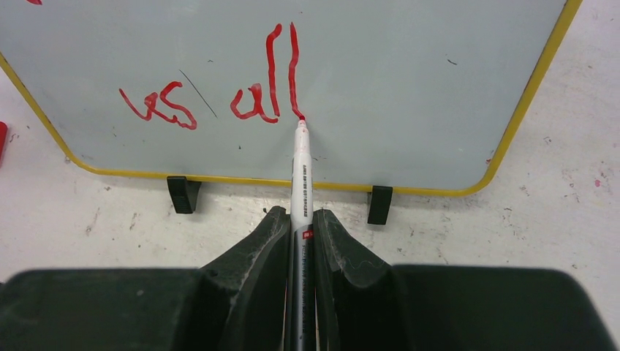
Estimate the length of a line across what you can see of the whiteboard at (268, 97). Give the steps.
Physical size ≈ 29.5 cm
Edges: (25, 97), (531, 97)
Apparent size = 531 - 25 = 506 px
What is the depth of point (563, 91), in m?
0.254
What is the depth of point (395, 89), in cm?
16.5
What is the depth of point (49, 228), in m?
0.255
